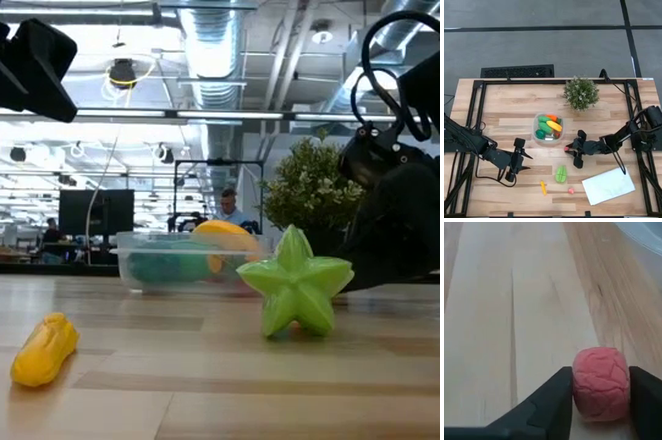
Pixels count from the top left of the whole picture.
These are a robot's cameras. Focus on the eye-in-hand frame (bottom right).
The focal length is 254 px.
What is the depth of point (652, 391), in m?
0.080
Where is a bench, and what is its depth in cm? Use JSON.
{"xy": [468, 308], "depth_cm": 15.7}
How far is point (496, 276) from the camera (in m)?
0.174
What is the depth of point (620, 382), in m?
0.092
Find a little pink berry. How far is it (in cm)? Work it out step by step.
Position in the image: (599, 382)
Opposite edges: (599, 347), (602, 421)
Size in pixels = sqrt((602 - 599)^2 + (421 - 347)^2) = 74 px
Physical size ≈ 2.9 cm
Distance from the camera = focal length * physical size / size in pixels = 254 * 2.9 / 74 = 10.0 cm
